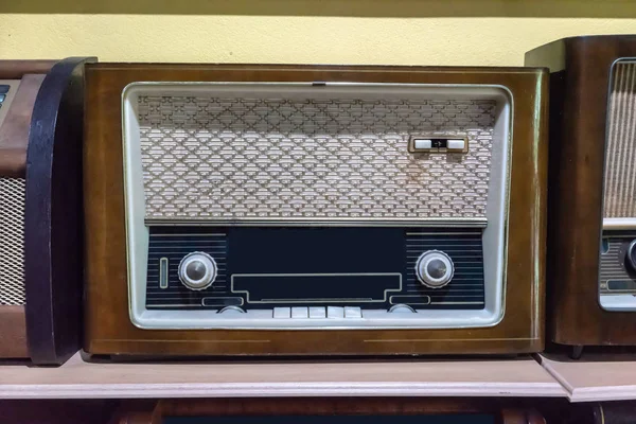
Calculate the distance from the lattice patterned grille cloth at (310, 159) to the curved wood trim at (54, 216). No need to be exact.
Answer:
12 inches
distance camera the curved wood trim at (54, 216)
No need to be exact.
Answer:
36 inches
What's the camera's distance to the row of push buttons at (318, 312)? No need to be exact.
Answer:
39 inches
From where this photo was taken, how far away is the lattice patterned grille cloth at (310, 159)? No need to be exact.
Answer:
38 inches
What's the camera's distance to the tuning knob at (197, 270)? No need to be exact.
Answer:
38 inches
